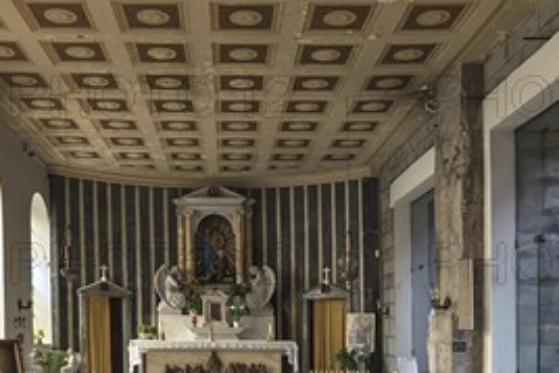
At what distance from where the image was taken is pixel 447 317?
11023 millimetres

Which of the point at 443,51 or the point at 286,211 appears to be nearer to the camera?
the point at 443,51

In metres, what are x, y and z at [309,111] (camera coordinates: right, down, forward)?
(0.41, -1.05, 13.56)

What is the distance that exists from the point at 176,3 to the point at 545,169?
3.90 metres

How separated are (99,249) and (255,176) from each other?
3.48 metres

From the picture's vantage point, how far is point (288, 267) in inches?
790

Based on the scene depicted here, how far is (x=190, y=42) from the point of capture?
9.91 metres

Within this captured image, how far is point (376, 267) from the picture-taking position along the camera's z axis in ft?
62.9

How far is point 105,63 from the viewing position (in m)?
10.7

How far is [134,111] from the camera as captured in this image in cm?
1328

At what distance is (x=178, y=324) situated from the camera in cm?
1901

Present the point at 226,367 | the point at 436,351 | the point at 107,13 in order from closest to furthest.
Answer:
the point at 107,13 < the point at 436,351 < the point at 226,367

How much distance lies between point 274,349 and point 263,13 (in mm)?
9351

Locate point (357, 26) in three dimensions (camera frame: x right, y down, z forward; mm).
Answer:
(752, -1556, 9447)

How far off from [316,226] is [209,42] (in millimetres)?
10316

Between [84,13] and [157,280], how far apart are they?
1130 centimetres

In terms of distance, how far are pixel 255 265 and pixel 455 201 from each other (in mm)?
9687

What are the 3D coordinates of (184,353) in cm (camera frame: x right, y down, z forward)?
(-169, 296, 1733)

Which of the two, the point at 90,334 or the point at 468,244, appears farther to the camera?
the point at 90,334

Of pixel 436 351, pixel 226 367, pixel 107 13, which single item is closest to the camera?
pixel 107 13

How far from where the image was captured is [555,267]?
31.1 ft

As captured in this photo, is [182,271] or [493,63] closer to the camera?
[493,63]

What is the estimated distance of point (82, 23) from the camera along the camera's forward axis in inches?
363
